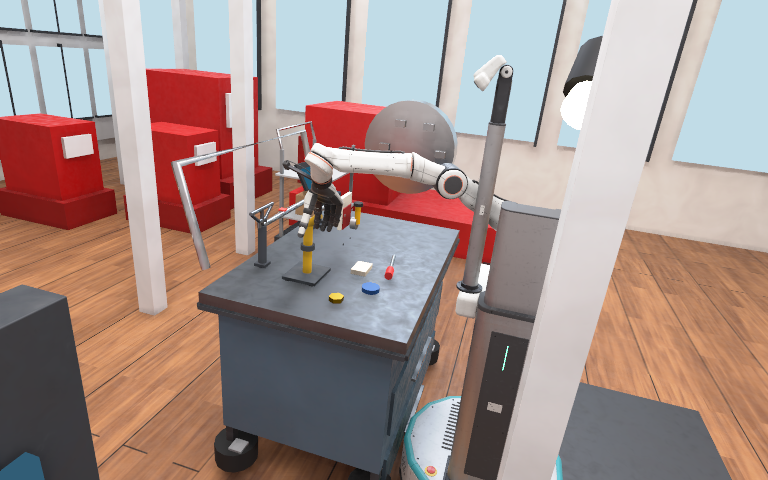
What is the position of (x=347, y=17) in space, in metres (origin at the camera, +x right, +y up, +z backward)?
(-0.451, 2.750, -5.752)

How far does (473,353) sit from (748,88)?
5225mm

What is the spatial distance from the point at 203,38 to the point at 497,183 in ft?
14.702

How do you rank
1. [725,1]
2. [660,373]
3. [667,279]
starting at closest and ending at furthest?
[660,373] → [667,279] → [725,1]

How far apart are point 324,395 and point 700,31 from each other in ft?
17.950

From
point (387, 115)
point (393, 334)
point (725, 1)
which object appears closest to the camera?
point (393, 334)

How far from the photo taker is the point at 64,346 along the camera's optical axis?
0.481 m

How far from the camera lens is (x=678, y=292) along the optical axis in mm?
4104

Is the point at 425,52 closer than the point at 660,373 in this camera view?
No

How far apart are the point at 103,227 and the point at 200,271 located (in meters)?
1.370

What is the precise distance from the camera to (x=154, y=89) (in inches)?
194.71

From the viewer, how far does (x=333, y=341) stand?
1.560m

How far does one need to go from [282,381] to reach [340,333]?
38.1 cm

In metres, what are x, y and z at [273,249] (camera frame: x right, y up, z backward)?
(-0.495, -0.043, -2.086)

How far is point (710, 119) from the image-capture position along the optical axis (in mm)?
5037

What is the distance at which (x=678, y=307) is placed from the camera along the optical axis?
3827 millimetres

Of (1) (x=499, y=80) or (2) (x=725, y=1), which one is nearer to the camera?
(1) (x=499, y=80)

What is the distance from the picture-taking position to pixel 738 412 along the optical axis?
8.678ft

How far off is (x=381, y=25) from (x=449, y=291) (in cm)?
366.7

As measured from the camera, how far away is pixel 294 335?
1664 millimetres

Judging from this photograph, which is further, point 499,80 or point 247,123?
point 247,123

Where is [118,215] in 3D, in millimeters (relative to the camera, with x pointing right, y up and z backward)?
(-2639, 244, -4626)

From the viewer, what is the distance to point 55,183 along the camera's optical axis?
13.460 ft
